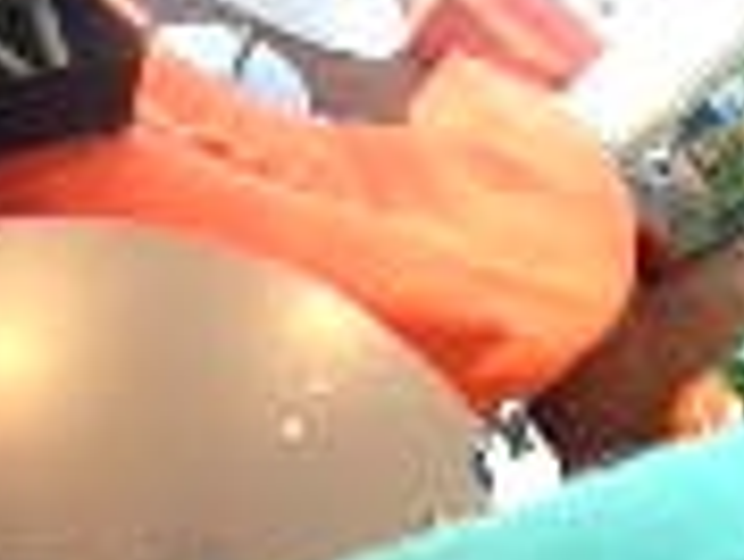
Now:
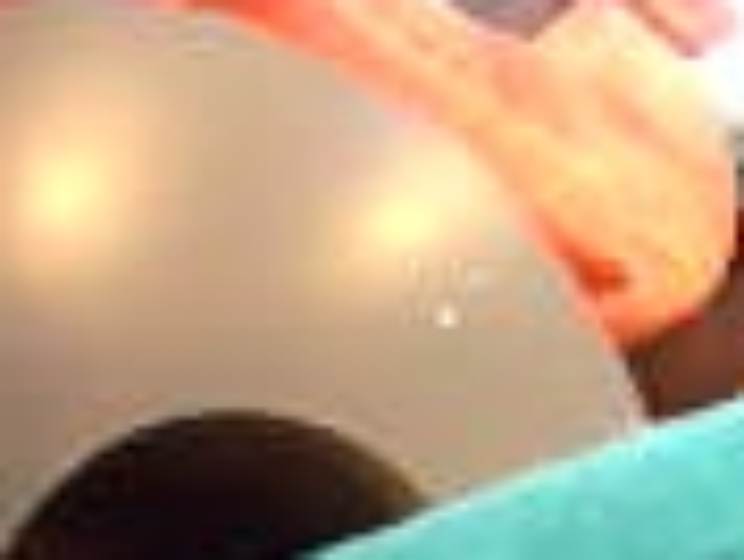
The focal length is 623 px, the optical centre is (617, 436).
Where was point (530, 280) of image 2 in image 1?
[377, 373]
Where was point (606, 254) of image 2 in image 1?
[494, 316]
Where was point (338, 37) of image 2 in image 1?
[195, 186]
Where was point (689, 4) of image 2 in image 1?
[551, 38]
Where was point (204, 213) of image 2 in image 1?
[73, 399]
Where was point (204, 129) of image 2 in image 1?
[61, 328]
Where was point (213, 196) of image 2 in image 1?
[77, 383]
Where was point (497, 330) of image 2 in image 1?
[348, 428]
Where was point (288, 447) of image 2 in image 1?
out of view
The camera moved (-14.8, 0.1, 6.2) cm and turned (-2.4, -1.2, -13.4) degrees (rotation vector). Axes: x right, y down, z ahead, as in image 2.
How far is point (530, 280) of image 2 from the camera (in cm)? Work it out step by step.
Match in image 1: (377, 373)
Lens distortion: too large to triangulate
Depth by eye: about 64.7 cm
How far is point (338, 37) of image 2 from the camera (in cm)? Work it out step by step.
Match in image 1: (195, 186)
Lens distortion: too large to triangulate
Depth by eye: about 68.9 cm
